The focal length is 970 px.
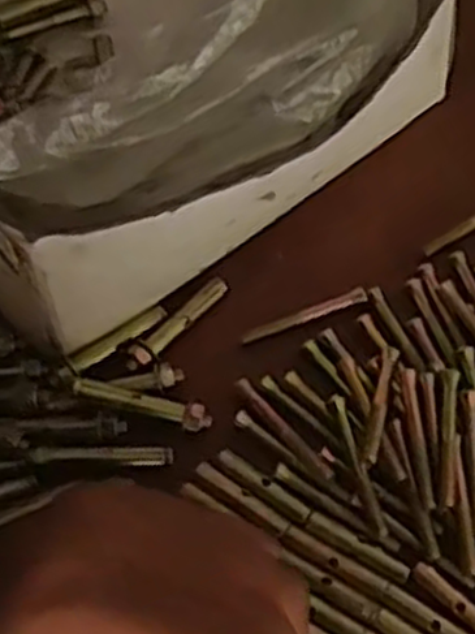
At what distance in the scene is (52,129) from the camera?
0.24 metres

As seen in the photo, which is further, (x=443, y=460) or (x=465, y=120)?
(x=465, y=120)

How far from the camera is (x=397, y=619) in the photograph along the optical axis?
29.8cm

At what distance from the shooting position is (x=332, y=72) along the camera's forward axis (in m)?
0.27

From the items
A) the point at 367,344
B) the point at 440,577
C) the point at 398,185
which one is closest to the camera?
the point at 440,577

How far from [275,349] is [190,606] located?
0.14 meters

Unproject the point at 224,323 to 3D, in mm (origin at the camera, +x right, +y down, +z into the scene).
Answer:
(-5, 3, 354)

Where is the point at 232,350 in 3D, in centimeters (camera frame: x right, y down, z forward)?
(-0.2, 1.2, 34.9)

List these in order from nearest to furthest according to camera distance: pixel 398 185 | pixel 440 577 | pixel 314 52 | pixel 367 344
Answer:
pixel 314 52, pixel 440 577, pixel 367 344, pixel 398 185

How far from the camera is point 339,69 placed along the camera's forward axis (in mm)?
271

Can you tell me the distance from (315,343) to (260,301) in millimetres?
32

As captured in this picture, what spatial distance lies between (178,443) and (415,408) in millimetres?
81

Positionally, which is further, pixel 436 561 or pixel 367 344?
pixel 367 344

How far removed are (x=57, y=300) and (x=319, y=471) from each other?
10.4cm

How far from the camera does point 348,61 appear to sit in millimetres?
273

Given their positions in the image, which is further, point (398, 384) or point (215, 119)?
point (398, 384)

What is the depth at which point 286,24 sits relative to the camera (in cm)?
25.4

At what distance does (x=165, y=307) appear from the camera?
13.84 inches

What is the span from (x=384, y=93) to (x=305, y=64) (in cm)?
7.8

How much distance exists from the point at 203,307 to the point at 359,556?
0.345ft

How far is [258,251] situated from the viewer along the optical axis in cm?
36.7

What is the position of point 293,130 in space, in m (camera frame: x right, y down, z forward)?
(0.016, -0.053, 0.284)

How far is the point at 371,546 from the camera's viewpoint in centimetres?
30.9
